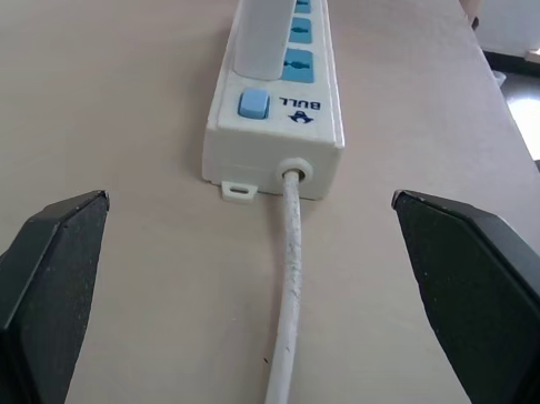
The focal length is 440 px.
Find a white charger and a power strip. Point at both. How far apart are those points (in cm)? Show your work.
White charger: pixel (267, 14), depth ≈ 17.5 cm
Power strip: pixel (280, 123), depth ≈ 17.8 cm
Offset in the image plane ≈ 4.4 cm
Depth offset = 17.8 - 17.5 = 0.3 cm
Straight-line distance = √(offset in the image plane² + depth offset²) = √(4.4² + 0.3²) = 4.4 cm
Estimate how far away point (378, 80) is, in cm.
27.6
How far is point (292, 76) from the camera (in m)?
0.203
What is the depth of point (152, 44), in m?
0.283
